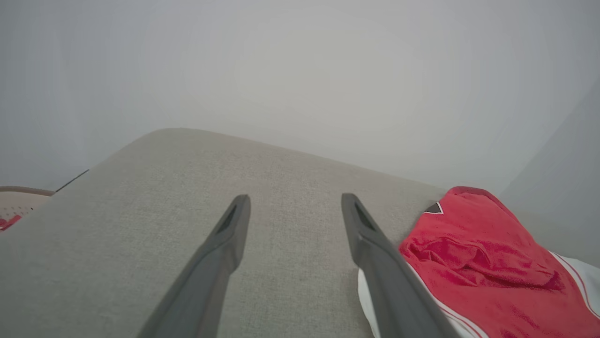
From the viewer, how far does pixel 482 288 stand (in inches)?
10.03

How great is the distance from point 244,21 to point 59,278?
1.717 feet

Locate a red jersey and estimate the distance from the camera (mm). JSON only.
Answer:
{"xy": [474, 248], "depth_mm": 280}

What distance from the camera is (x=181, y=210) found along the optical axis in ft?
0.929

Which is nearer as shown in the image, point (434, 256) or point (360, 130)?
point (434, 256)

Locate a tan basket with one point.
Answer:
(19, 200)

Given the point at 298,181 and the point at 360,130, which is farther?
the point at 360,130

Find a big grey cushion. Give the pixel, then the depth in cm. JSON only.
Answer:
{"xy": [140, 225], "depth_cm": 26.0}

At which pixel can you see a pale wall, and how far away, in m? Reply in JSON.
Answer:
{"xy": [300, 70], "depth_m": 0.548}

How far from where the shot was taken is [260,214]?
0.297 m

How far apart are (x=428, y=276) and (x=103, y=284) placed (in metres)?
0.332

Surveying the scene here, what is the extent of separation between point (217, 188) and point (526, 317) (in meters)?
0.397

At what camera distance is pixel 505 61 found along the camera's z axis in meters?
0.546

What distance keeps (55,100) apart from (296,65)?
2.117ft

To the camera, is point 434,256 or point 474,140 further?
point 474,140

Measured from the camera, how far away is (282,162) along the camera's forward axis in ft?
1.387

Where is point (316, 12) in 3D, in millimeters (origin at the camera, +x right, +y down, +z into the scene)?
(38, -323, 492)

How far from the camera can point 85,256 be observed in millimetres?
222

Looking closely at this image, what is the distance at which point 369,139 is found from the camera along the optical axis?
63.5 centimetres

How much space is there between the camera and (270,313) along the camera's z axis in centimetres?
20.4

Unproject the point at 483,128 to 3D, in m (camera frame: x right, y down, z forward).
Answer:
(0.520, -0.093, 0.632)
